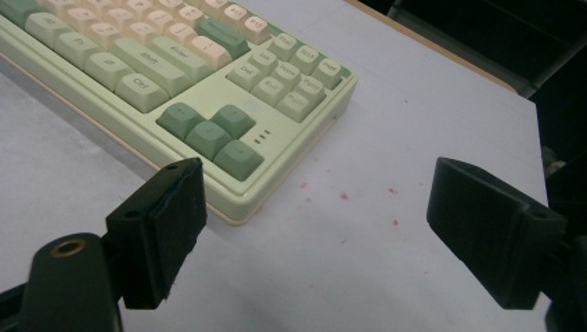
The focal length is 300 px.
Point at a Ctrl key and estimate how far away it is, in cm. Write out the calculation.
Position in the image: (139, 91)
Edge pixels: (132, 106), (150, 81)
Apparent span = sqrt((150 - 132)^2 + (106 - 81)^2) = 31 px
Physical span: about 1.7 cm
Distance from the camera = focal length * physical span / apparent span = 300 * 1.7 / 31 = 16.5 cm
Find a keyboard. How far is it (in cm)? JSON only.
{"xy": [186, 75], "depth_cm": 17.7}
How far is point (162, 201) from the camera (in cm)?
7.2
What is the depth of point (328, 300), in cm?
14.8
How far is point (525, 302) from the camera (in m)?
0.070
